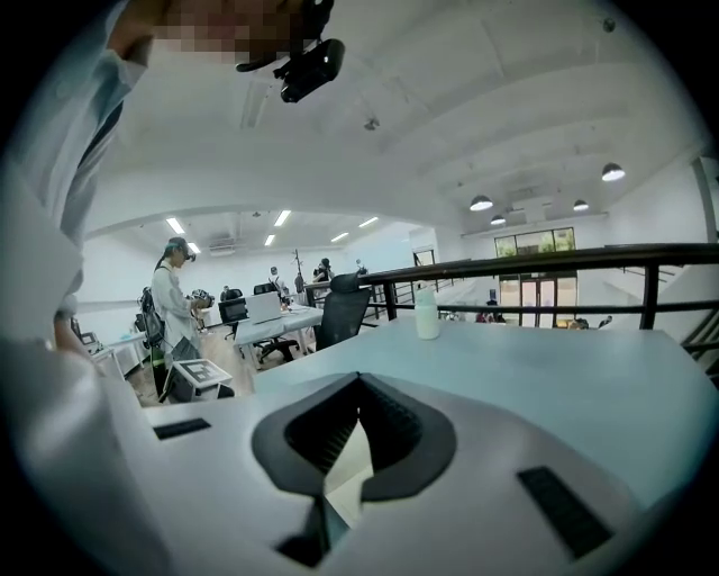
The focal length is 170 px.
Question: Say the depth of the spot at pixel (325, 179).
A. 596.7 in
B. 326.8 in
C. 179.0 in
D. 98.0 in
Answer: D.

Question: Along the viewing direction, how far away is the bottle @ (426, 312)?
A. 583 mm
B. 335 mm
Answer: A.

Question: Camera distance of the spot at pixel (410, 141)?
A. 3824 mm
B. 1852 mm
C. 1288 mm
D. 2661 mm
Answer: D.

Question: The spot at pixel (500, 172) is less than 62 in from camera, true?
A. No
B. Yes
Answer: A.

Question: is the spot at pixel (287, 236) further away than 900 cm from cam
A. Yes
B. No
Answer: B.

